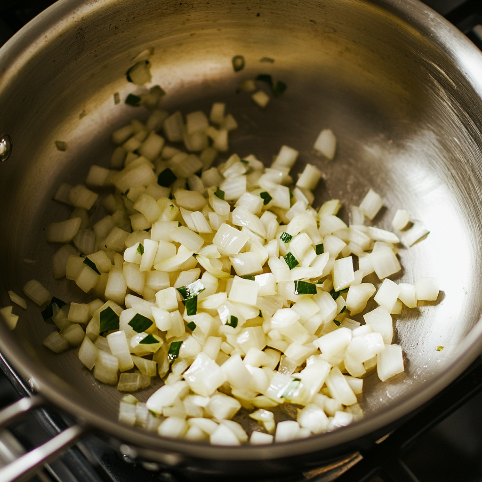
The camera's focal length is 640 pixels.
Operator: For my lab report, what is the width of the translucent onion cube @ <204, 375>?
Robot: 0.017m
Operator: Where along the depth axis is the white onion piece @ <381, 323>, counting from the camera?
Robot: Roughly 0.261m from the viewpoint.
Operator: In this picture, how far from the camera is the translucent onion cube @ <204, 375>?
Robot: Close to 0.241m.
